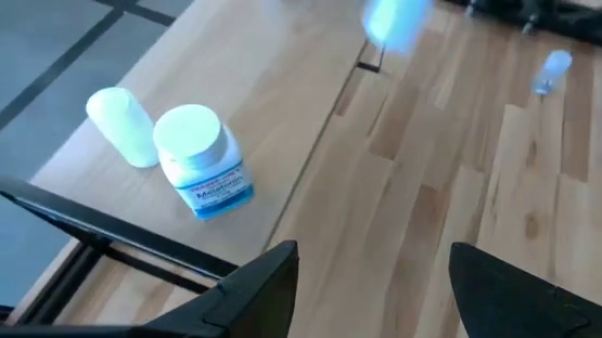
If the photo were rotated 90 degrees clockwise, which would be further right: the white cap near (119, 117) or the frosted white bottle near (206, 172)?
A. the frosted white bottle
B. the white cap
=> B.
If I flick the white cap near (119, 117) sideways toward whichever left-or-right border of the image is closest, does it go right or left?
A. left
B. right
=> A.
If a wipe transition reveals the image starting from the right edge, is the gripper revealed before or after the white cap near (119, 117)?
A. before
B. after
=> A.
